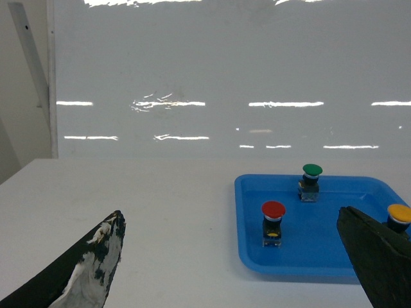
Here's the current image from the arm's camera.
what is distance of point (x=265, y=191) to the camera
Close to 22.8 in.
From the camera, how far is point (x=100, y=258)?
3.1 in or so.
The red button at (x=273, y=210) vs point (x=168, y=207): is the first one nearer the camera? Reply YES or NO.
YES.
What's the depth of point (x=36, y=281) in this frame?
I'd say 2.5 in.
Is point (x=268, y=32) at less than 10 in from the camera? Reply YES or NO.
NO.
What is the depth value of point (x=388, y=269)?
3.1 in or so.
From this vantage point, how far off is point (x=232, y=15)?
27.1 in.
